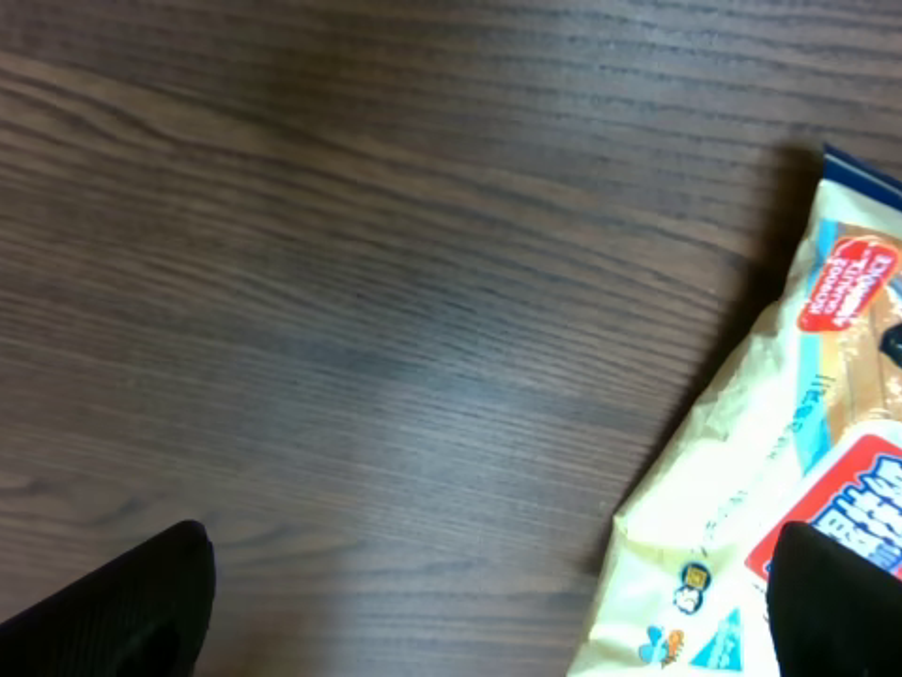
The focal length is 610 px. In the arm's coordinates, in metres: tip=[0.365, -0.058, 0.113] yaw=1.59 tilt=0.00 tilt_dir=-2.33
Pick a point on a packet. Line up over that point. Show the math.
Packet: at (822, 440)
Spot straight below the gripper: (478, 281)
Offset right in the picture ≈ 0.111 m
Offset up in the picture ≈ -0.042 m
Picture right, in the arm's axes = (cos(yaw), sin(yaw)) = (cos(1.59), sin(1.59)) = (-0.019, 1.000)
Picture up, in the arm's axes = (-sin(yaw), cos(yaw)) = (-1.000, -0.019)
Move = offset right × picture right + offset up × picture up = 0.111 × (-0.019, 1.000) + (-0.042) × (-1.000, -0.019) = (0.040, 0.112) m
Goal = tip + move = (0.365, -0.058) + (0.040, 0.112) = (0.405, 0.054) m
Length of the move = √(0.040² + 0.112²) = 0.119 m
Lined up before moving (within 0.02 m)? 0.119 ≥ 0.02, so no
